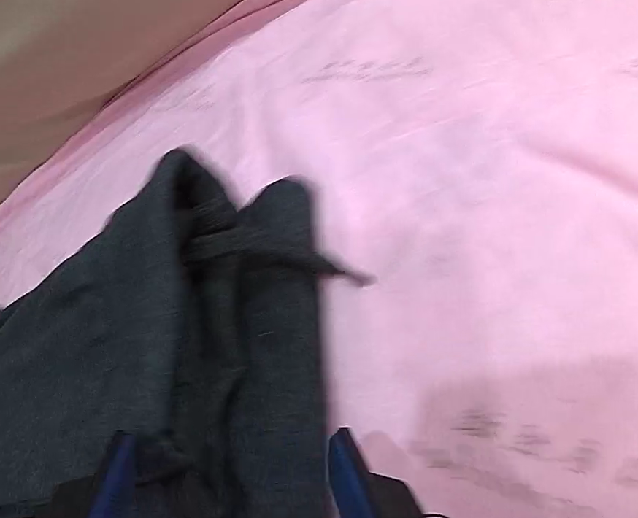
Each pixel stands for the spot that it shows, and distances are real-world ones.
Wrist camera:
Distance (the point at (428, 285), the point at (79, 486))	5.9 in
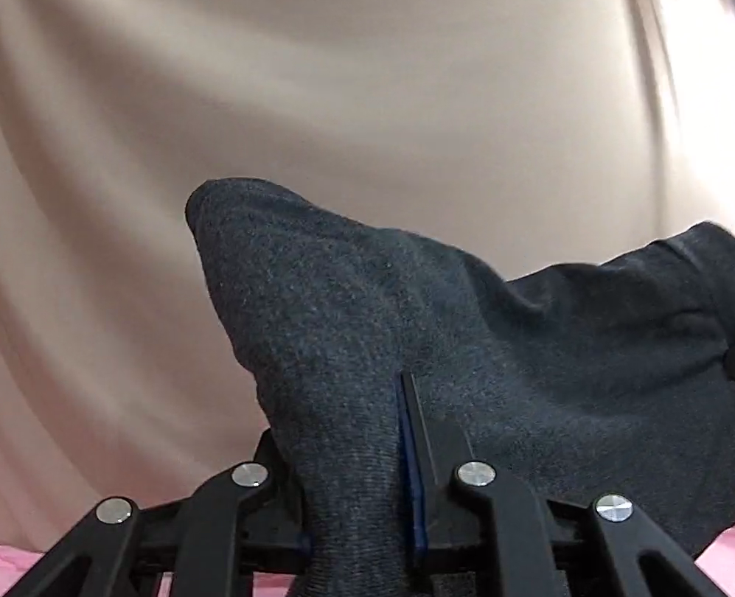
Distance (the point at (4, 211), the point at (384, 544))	20.3 in
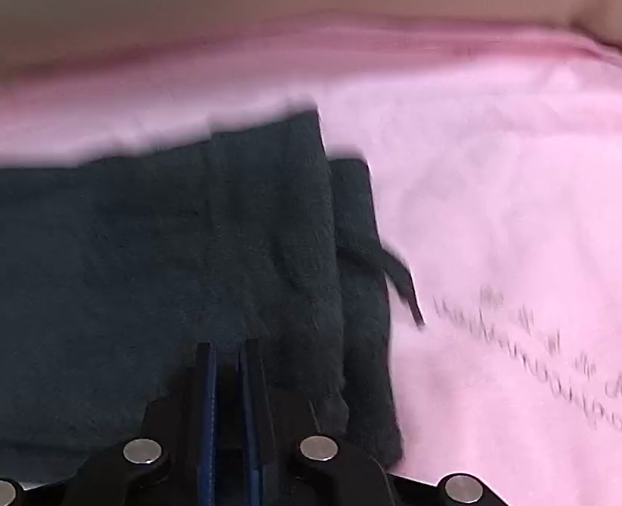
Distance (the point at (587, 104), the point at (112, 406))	13.7 in
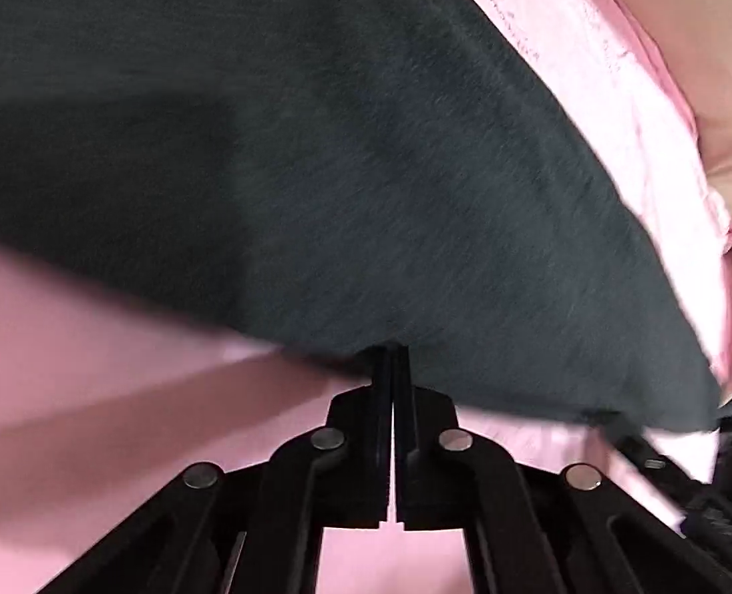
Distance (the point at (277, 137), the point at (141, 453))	4.4 in
